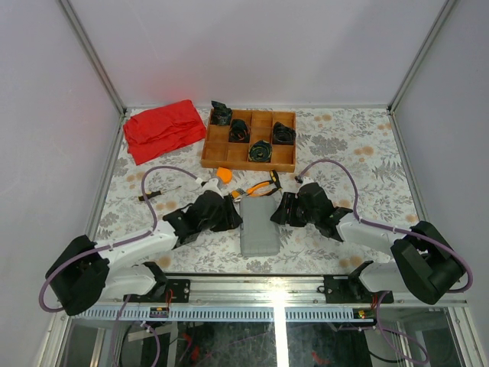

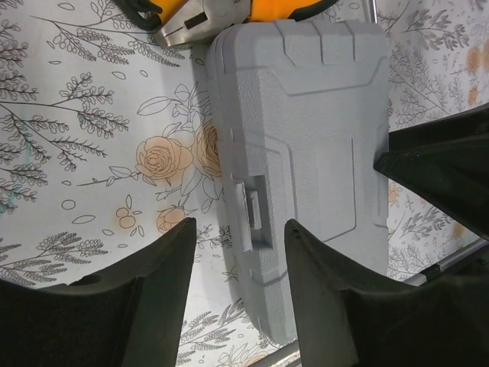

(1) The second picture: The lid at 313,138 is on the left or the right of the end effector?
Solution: right
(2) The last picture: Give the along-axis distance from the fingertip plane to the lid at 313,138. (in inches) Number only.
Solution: 1.9
